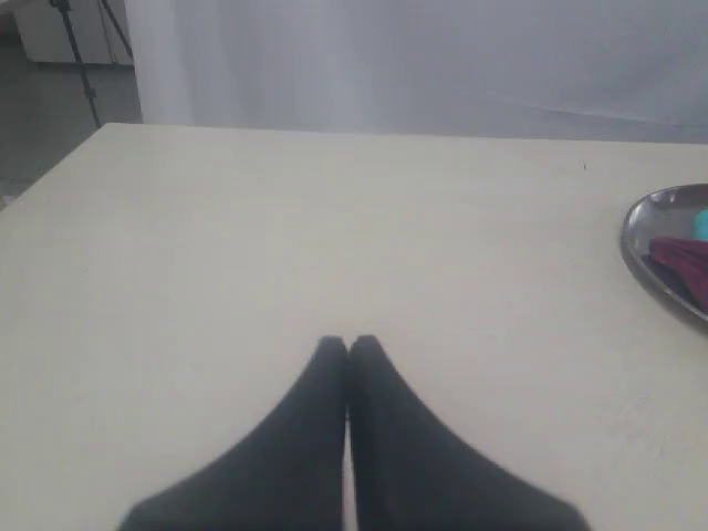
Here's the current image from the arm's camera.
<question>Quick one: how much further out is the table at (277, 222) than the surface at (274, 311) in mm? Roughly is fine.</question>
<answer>~103 millimeters</answer>
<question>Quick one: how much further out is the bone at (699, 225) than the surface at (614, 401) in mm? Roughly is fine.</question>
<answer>~141 millimeters</answer>
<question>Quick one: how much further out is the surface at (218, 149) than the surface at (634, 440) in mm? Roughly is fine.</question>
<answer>~331 millimeters</answer>
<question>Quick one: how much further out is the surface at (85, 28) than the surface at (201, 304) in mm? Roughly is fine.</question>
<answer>~2648 millimeters</answer>
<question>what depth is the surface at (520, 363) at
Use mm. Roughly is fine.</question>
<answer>~359 millimeters</answer>
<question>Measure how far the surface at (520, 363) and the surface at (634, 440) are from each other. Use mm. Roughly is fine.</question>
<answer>~76 millimeters</answer>
